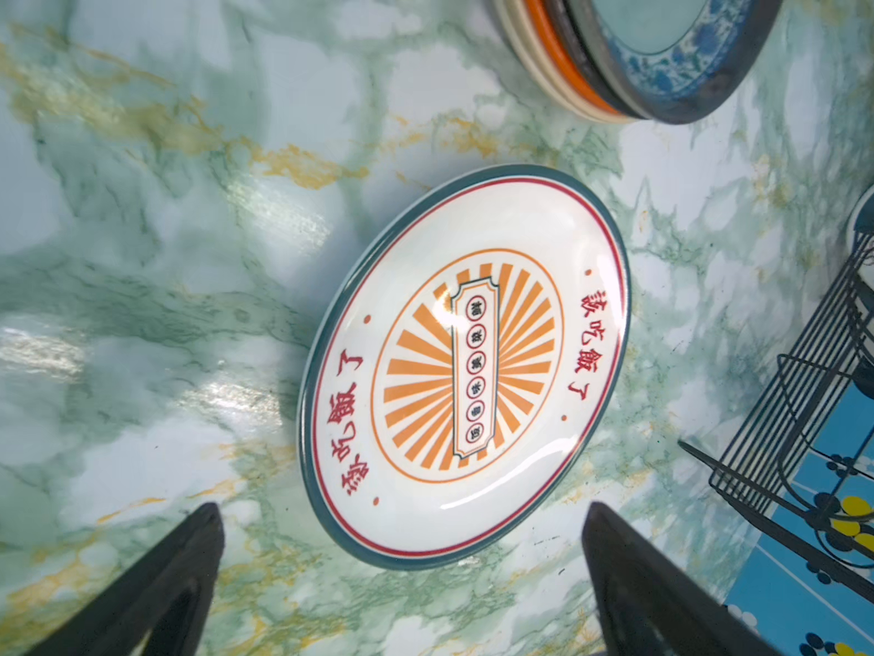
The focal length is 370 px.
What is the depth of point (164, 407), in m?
0.122
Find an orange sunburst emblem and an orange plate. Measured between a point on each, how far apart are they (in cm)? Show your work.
Orange sunburst emblem: pixel (472, 349), depth ≈ 17.2 cm
Orange plate: pixel (553, 45), depth ≈ 11.3 cm
Difference in the image plane ≈ 9.3 cm
Depth difference = 17.2 - 11.3 = 5.9 cm
Total distance = sqrt(difference in the image plane^2 + depth difference^2) = sqrt(9.3^2 + 5.9^2) = 11.0 cm
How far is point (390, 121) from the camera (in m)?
0.130
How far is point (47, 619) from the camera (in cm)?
12.4
